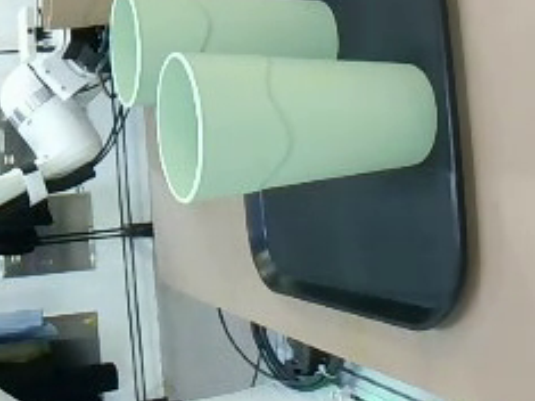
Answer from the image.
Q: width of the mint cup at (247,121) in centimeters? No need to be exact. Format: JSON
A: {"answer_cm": 7}
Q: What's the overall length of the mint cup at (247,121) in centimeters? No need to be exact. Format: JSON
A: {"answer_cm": 17}
